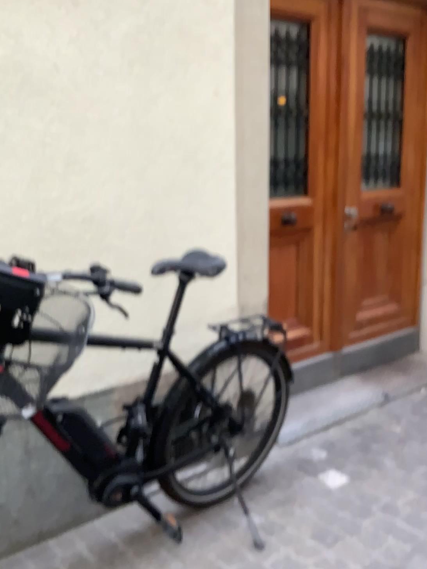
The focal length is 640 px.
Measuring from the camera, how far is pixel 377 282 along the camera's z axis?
12.9ft

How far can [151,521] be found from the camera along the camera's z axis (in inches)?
93.0

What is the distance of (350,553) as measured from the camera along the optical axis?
219 centimetres

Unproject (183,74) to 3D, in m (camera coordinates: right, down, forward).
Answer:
(-0.11, -0.79, 2.41)

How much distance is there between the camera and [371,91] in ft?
11.8

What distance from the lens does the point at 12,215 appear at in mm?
2061

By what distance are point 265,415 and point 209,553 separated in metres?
0.72

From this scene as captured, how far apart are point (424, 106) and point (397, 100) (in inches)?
7.9

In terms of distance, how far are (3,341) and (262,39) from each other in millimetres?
1801

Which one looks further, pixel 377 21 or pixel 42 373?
pixel 377 21

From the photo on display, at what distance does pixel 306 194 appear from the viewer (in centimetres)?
339

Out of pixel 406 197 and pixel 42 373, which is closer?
pixel 42 373

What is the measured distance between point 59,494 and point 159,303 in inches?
31.2

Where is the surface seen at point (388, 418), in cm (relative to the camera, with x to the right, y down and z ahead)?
(90, 68, 326)

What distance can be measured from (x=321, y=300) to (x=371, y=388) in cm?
58

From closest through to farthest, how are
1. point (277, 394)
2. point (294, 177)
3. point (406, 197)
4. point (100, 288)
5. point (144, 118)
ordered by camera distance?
point (100, 288)
point (144, 118)
point (277, 394)
point (294, 177)
point (406, 197)

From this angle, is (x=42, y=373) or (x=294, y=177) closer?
(x=42, y=373)

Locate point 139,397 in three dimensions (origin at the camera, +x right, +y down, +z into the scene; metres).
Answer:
(-0.26, 0.39, 2.18)

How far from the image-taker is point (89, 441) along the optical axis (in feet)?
6.35

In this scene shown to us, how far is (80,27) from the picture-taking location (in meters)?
2.11

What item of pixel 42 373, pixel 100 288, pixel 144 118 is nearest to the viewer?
pixel 42 373

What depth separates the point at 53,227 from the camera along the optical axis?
7.08 ft

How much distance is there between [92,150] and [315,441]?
5.59ft
